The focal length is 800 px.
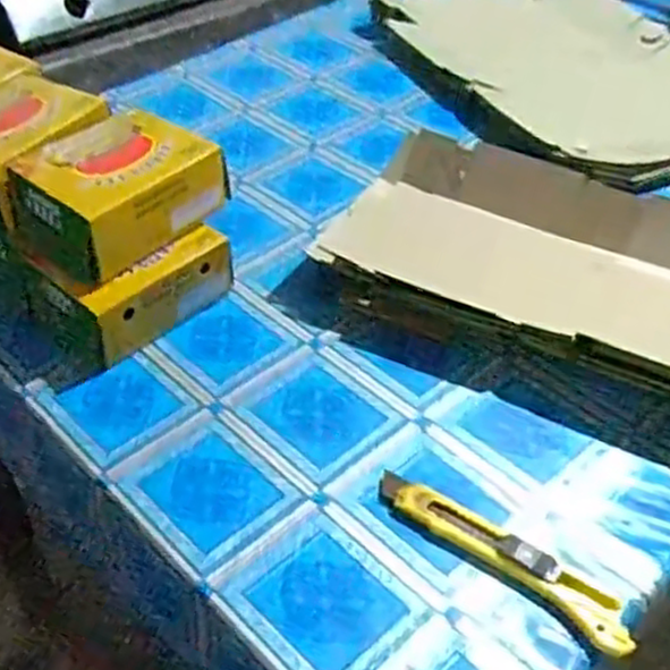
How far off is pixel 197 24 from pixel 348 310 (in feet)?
4.17

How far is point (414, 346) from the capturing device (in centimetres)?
57.5

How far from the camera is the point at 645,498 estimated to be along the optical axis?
0.50 meters

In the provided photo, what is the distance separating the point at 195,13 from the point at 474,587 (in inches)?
59.56

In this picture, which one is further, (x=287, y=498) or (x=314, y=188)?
(x=314, y=188)

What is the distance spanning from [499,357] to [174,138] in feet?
0.89

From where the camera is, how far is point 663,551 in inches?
18.85

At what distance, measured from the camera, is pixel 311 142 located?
777mm

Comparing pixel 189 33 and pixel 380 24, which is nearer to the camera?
pixel 380 24

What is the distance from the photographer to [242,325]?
0.59m

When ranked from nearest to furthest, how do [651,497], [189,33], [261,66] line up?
[651,497]
[261,66]
[189,33]

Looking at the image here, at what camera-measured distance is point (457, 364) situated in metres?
0.56

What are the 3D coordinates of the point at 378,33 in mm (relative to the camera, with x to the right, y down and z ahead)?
(44, -327, 932)

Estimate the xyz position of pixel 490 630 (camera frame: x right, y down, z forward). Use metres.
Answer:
(0.082, 0.158, 0.426)

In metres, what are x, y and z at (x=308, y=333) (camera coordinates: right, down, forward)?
(-0.020, 0.000, 0.590)

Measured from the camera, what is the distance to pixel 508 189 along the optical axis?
0.69 meters

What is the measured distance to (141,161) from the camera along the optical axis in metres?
0.55

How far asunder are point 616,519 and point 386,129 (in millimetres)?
446

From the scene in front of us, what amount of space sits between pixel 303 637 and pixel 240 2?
1.57 m

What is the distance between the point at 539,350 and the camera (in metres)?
0.54

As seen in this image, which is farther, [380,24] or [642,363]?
[380,24]

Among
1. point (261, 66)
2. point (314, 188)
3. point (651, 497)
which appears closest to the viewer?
point (651, 497)

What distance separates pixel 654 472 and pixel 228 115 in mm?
504
